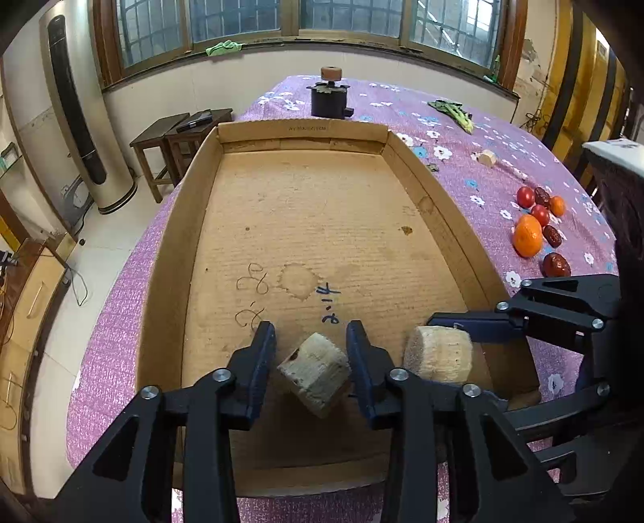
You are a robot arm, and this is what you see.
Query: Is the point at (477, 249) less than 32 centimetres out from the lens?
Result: Yes
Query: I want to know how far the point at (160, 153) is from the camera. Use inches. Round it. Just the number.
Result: 49
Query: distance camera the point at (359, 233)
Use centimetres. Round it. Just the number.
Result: 19
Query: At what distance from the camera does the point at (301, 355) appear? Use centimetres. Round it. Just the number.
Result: 10
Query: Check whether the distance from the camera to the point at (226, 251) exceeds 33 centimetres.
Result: No
